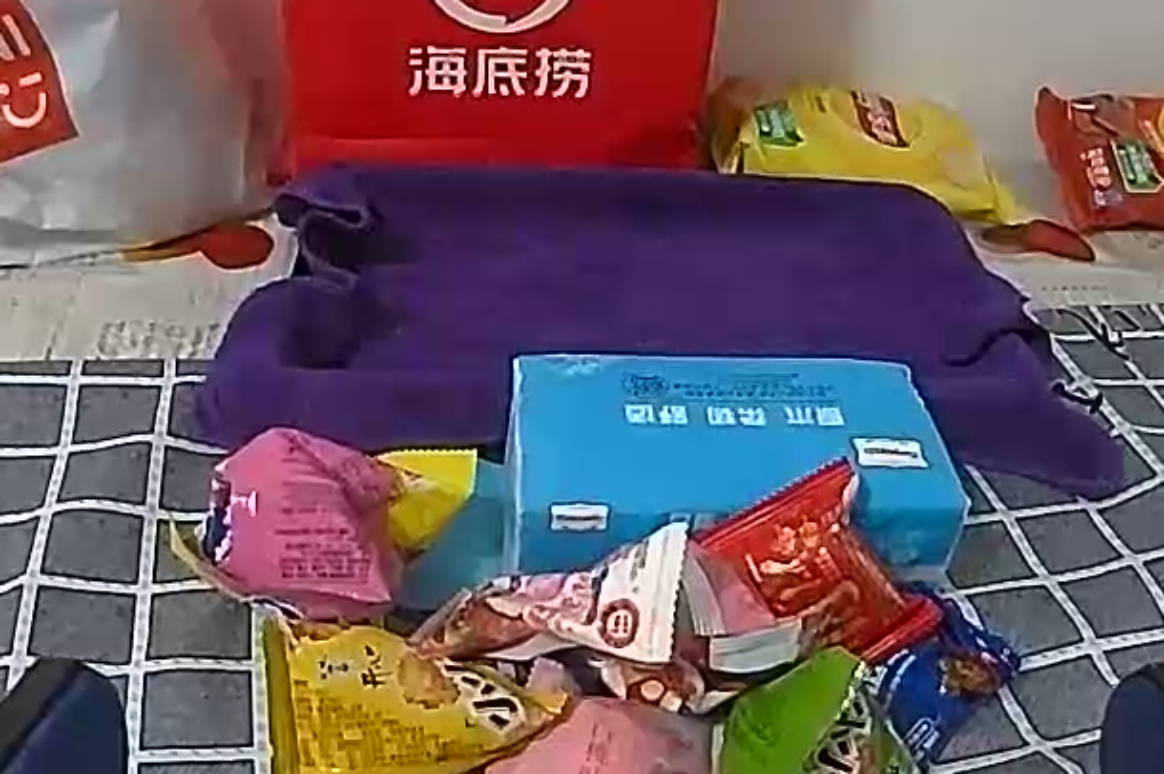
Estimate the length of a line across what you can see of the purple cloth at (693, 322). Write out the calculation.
Physical size ≈ 35.9 cm
Edges: (251, 297), (1045, 343)
Apparent size = sqrt((1045 - 251)^2 + (343 - 297)^2) = 795 px
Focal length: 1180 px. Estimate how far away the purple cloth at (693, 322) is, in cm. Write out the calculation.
Distance = focal length * physical size / apparent size = 1180 * 35.9 / 795 = 53.3 cm
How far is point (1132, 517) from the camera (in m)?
0.47
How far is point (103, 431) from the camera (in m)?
0.46
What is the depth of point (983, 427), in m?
0.49
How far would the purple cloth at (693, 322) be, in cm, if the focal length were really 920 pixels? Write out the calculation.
Distance = focal length * physical size / apparent size = 920 * 35.9 / 795 = 41.5 cm
